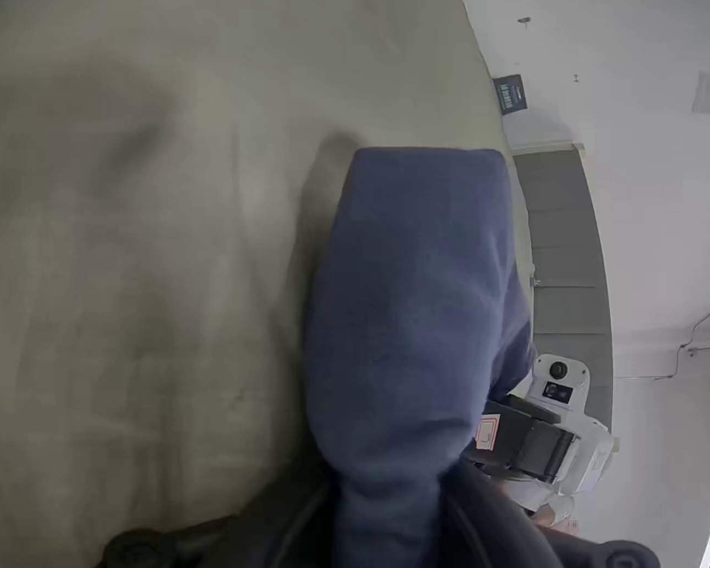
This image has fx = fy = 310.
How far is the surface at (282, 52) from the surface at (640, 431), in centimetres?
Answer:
545.1 cm
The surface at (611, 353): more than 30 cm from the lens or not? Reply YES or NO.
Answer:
YES
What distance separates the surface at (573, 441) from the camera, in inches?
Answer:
5.0 in
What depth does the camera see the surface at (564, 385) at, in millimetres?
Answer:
175 mm
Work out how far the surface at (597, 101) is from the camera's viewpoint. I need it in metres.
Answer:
0.830 m
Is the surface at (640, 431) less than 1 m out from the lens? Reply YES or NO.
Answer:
NO
